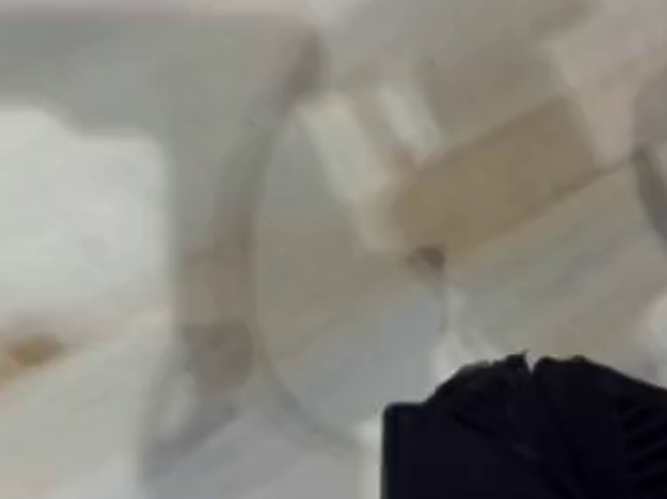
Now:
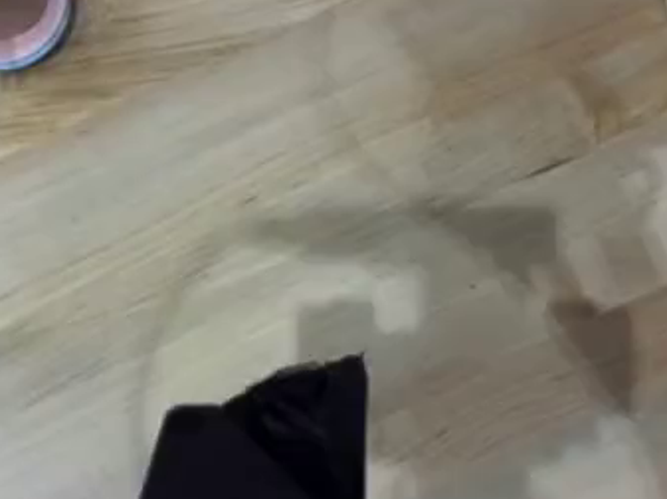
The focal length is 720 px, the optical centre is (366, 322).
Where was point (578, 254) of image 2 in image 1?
[397, 85]
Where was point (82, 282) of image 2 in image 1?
out of view
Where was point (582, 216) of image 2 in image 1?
[402, 30]
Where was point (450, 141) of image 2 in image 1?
out of view
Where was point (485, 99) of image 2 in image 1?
out of view
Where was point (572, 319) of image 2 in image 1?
[389, 176]
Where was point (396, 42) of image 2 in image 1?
out of view
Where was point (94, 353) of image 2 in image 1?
out of view
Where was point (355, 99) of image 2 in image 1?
out of view
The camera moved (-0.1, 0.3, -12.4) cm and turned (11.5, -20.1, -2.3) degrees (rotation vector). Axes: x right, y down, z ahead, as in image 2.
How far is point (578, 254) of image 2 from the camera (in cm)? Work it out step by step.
In image 1: (397, 85)
Lens distortion: small
Without the rotation = (397, 85) rotated by (-11.5, 20.1, 2.3) degrees = (665, 233)
Parallax in x = 665 − 578 = 87 px
Pixels from centre = 665 − 366 = 299 px
Depth = (focal length × move right − pixels from centre × move ahead) ÷ parallax = (720 × (-0.1) − 299 × (-12.4)) ÷ 87 = (-72 − (-3707.6)) ÷ 87 = 3635.6 ÷ 87 = 41.8 cm
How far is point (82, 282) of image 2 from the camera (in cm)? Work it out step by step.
In image 1: out of view, so can't triangulate
Depth ≈ 42.2 cm
